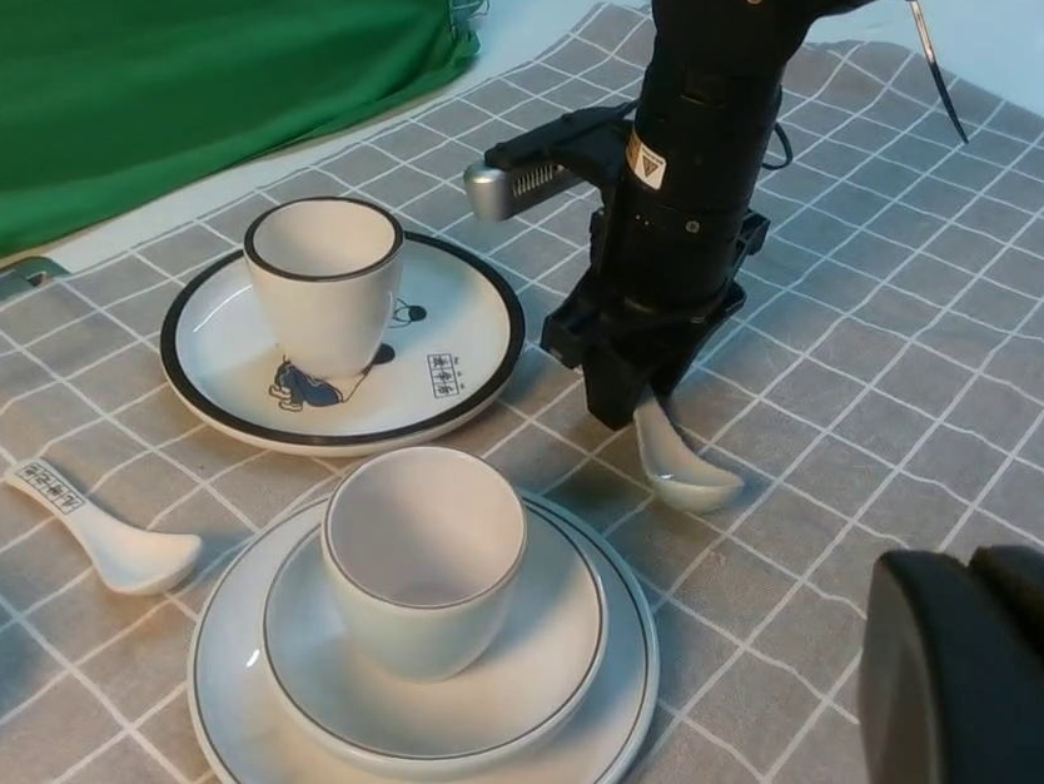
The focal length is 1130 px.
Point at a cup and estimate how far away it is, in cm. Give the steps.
Location: (421, 537)
Opposite edges: (389, 670), (446, 448)
Size in the image = √((446 − 389)² + (670 − 448)²) = 229 px
Actual size ≈ 8.3 cm
Depth = focal length × actual size / size in the image = 1130 × 8.3 / 229 = 41.0 cm
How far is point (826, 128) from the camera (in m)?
0.841
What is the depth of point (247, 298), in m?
0.628
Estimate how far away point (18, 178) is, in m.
0.664
